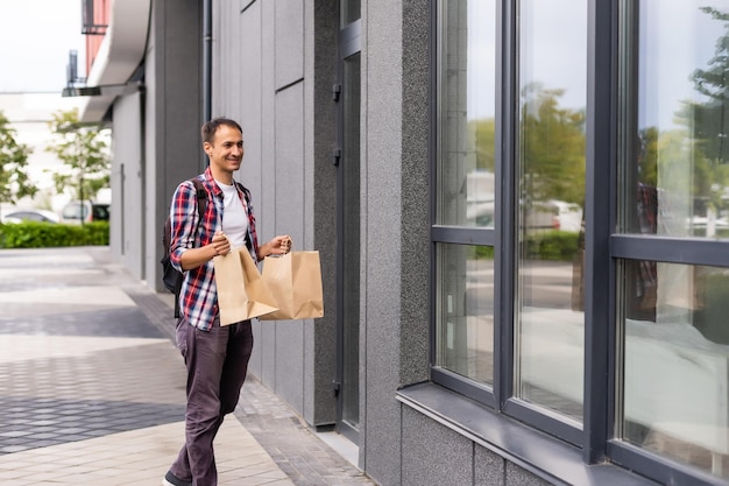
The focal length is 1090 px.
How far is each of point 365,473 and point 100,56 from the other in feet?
80.1

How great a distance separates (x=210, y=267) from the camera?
5355 mm

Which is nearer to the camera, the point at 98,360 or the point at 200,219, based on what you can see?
the point at 200,219

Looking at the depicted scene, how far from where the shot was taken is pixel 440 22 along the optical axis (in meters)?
5.67

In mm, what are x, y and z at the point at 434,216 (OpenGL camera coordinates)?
(369, 140, -5719)

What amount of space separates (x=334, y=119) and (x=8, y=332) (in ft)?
27.1

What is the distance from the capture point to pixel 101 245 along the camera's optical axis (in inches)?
1897

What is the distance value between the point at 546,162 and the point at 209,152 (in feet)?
5.96

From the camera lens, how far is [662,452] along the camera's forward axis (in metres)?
3.58

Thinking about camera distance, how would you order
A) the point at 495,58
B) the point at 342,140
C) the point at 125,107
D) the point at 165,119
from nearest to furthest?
the point at 495,58, the point at 342,140, the point at 165,119, the point at 125,107

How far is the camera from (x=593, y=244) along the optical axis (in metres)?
3.87

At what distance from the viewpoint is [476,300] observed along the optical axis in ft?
17.2

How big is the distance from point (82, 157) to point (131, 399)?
1862 inches

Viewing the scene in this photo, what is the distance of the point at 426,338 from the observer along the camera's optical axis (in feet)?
18.9

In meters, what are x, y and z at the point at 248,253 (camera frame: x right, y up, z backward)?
(-0.54, -0.05, -5.11)

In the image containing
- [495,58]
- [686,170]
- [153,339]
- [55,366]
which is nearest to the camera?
[686,170]

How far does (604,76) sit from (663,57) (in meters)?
0.31

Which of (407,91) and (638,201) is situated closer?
(638,201)

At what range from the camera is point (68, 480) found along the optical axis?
634 centimetres

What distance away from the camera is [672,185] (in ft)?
11.7

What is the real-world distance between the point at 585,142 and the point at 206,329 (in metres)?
2.16

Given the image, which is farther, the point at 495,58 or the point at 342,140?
the point at 342,140

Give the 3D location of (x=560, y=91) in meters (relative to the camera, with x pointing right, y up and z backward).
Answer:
(0.79, 0.61, -4.37)
